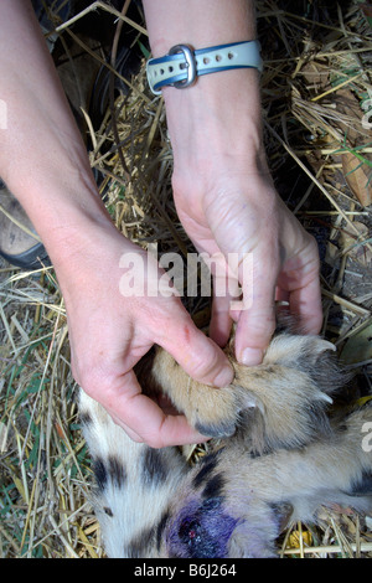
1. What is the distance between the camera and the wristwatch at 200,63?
40.6 cm
